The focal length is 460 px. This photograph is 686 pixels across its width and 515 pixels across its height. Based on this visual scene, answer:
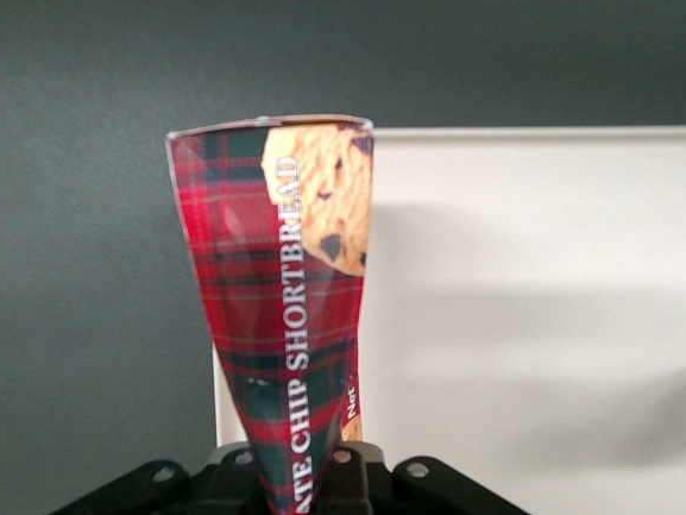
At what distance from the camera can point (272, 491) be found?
10.2 cm

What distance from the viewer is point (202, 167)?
0.305 ft

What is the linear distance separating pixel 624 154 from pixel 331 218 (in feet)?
0.827

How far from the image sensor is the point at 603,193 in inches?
10.88

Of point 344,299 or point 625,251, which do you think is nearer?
point 344,299

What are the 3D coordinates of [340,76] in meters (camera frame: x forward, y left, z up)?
(0.266, 0.002, 0.103)

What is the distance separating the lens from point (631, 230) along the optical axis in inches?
10.95

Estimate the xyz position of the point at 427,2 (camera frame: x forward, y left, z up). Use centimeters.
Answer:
(26.6, -4.8, 14.5)

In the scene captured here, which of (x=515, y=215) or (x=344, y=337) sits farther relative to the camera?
(x=515, y=215)

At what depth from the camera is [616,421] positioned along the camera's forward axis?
0.283m

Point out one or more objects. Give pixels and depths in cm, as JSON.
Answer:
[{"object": "red cookie box", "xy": [284, 333], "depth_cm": 9.6}]

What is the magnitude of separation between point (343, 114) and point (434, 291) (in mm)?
116

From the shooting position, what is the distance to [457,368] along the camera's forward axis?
277 mm

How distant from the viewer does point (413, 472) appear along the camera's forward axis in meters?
0.106

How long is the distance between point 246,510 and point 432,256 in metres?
0.204

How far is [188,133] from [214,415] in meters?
0.220

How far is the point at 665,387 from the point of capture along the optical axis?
0.283m

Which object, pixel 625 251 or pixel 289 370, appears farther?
pixel 625 251
